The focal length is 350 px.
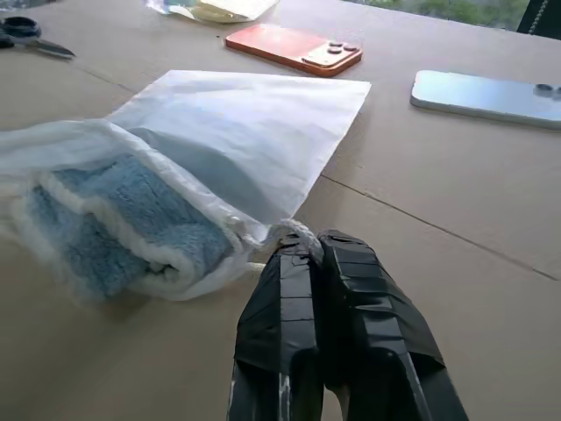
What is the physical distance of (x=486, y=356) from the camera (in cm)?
15.4

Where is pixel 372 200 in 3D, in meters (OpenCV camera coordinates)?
(0.063, -0.006, 0.230)

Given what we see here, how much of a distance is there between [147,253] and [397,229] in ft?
0.474

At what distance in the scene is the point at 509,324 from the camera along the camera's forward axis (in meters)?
0.165

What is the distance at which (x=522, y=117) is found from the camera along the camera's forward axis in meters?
0.281

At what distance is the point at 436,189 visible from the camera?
23.5 centimetres

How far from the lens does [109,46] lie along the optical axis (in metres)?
0.435

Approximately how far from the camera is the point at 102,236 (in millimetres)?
155

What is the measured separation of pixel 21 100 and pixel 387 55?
398 mm

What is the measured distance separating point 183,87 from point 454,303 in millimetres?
252

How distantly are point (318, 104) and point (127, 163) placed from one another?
0.538ft

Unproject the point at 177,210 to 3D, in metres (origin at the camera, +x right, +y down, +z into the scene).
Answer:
(-0.045, 0.001, 0.155)

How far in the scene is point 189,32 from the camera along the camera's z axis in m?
0.470

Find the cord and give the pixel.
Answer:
[294,227]

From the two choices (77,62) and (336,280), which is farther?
(77,62)

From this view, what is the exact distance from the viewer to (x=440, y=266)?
19.1 cm

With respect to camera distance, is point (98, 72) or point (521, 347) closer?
point (521, 347)

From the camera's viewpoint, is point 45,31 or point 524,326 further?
point 45,31
